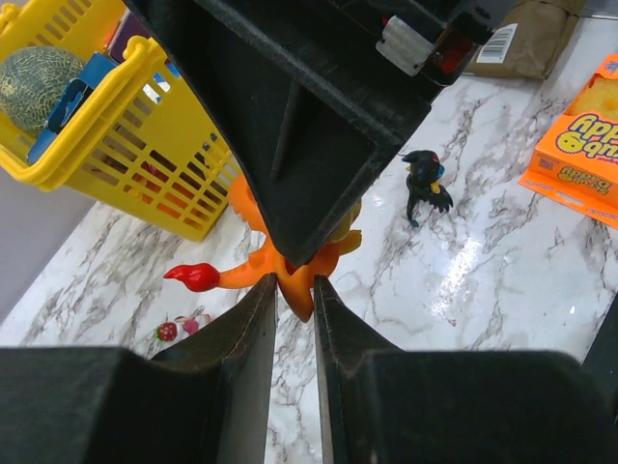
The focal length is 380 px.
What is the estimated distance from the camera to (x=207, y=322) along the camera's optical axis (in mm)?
452

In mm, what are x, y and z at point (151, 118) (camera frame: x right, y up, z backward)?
(-161, 118, -376)

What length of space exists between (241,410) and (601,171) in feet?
1.326

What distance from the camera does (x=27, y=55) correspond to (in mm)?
447

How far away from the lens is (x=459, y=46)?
74 millimetres

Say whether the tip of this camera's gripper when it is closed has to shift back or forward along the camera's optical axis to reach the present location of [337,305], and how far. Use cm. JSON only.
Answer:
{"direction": "back", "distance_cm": 4.2}

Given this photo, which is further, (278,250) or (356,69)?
(278,250)

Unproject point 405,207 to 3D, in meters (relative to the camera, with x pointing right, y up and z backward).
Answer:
(0.110, 0.034, -0.446)

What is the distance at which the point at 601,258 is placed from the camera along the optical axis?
354 millimetres

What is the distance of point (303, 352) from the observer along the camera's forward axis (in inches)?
16.50

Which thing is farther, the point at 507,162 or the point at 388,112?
the point at 507,162

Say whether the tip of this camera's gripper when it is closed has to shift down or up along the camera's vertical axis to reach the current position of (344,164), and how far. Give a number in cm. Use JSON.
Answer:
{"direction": "up", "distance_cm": 3.7}

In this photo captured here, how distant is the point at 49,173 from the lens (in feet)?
1.018

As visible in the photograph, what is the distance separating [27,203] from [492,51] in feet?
2.301

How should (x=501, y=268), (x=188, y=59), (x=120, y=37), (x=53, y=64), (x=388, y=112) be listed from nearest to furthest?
(x=388, y=112) < (x=188, y=59) < (x=501, y=268) < (x=53, y=64) < (x=120, y=37)

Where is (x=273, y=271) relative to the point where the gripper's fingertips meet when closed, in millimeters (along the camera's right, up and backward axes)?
(-9, 4, -8)

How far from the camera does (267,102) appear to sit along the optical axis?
0.315 feet

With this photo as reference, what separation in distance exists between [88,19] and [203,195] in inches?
12.89

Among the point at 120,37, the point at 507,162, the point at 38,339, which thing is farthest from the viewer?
the point at 38,339

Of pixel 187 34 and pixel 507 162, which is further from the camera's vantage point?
pixel 507 162

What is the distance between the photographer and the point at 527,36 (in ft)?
1.426

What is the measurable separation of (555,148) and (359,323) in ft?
1.223

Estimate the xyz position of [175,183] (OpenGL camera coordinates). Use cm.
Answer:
(-16.0, 6.3, -44.3)

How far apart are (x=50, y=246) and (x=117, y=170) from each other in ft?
1.215

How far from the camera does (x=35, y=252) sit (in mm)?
624

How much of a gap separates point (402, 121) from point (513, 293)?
1.167 feet

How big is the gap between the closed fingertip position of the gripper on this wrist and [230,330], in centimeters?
6.1
